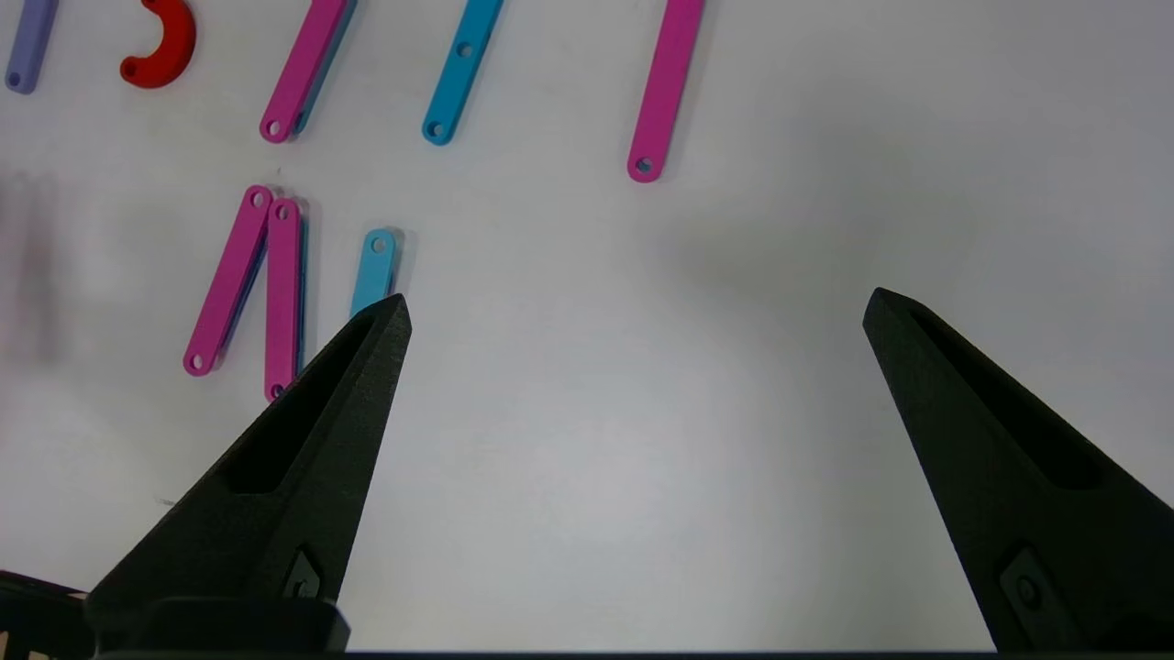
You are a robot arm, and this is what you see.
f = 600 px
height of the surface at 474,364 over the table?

Its height is 0 cm.

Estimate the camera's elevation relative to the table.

The camera is at 34 cm.

